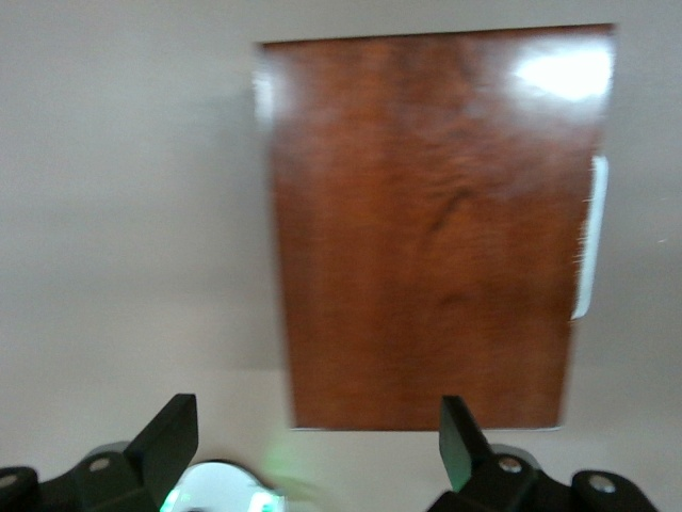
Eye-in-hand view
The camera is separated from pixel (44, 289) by sixty-one centimetres.
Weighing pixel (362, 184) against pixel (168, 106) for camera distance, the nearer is pixel (362, 184).
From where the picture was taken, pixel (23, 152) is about fifty-five centimetres away.
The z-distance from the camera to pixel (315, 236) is thirty-four centimetres.
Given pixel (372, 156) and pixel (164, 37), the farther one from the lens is pixel (164, 37).
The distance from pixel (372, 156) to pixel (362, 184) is two centimetres.
